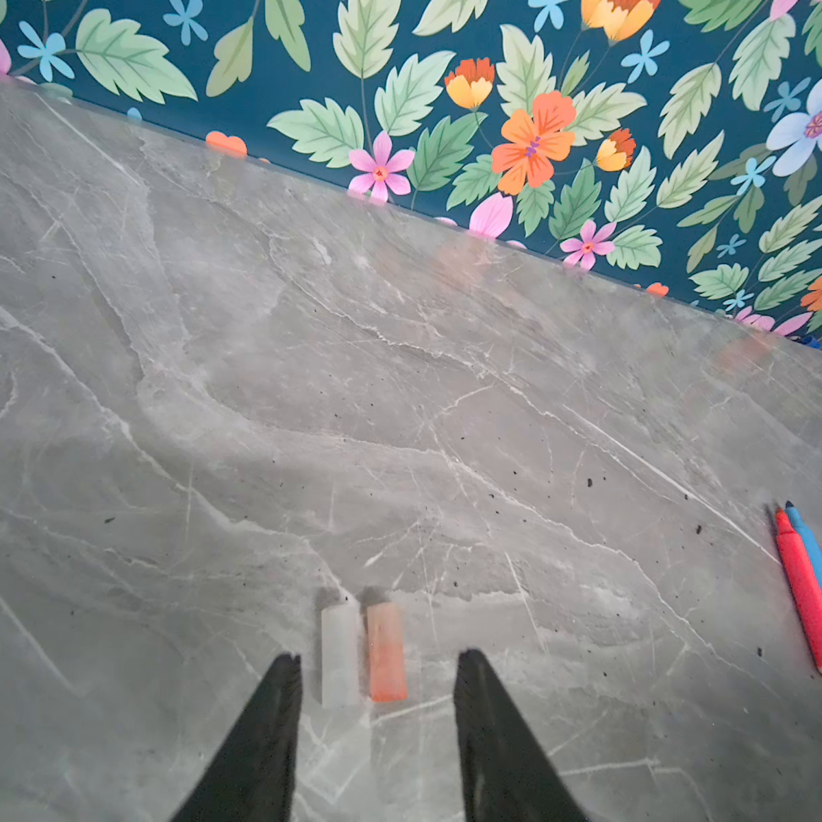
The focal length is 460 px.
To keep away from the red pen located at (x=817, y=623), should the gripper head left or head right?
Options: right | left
left
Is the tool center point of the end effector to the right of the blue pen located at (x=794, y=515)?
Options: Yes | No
No
